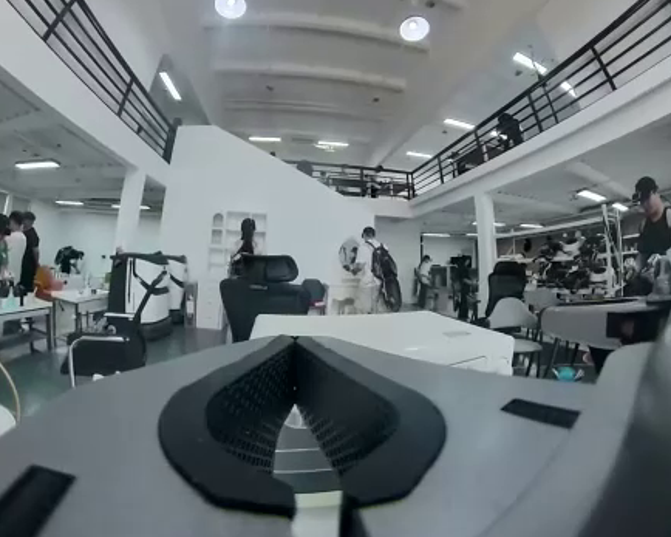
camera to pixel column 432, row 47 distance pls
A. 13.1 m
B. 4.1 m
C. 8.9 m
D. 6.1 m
B.
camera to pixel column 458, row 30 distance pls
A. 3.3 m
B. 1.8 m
A.
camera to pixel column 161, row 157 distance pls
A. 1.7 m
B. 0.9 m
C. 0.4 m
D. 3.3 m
D.
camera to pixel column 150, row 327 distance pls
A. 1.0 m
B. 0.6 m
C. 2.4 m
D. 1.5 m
C.
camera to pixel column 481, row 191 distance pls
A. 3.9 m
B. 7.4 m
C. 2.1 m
A.
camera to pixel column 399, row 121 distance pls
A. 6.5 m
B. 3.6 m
A.
